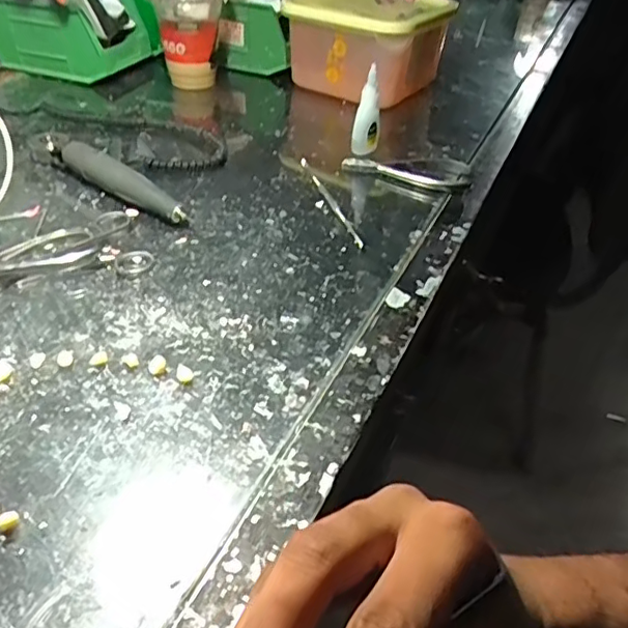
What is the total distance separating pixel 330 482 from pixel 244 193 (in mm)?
314

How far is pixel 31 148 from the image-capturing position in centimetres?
57.5

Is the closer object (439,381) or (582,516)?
(582,516)

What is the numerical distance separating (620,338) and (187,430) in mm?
1325

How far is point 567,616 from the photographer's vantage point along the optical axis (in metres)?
0.243

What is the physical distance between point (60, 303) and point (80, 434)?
124 mm

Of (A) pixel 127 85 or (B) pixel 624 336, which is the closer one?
(A) pixel 127 85

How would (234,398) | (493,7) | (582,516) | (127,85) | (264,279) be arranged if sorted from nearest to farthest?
(234,398)
(264,279)
(127,85)
(582,516)
(493,7)

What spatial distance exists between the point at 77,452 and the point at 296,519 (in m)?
0.124

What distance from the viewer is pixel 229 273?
0.451 meters

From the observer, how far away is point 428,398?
1453 millimetres

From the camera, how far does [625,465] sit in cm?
124.4

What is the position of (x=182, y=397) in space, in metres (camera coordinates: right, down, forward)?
(-0.078, 0.050, 0.353)

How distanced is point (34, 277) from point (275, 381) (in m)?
0.202

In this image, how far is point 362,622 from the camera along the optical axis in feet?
0.532

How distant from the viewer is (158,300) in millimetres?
421

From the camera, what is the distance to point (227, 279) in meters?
0.444

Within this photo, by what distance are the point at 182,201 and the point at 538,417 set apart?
3.928 feet

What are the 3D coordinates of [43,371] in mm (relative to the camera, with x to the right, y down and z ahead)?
(-165, 35, 362)

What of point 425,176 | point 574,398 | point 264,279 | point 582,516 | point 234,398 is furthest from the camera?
point 574,398

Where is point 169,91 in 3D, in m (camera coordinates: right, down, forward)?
(-0.187, -0.287, 0.768)

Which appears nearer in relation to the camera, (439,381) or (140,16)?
(140,16)

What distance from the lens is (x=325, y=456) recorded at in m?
0.326
